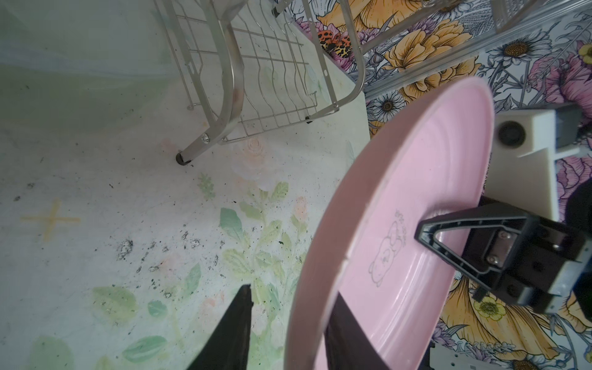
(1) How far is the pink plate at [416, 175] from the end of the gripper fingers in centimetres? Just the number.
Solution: 10.5
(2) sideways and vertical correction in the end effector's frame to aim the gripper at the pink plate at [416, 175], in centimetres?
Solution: 8.3 right, then 3.0 up
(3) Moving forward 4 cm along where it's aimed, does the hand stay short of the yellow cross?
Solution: Yes.
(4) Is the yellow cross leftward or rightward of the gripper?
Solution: left
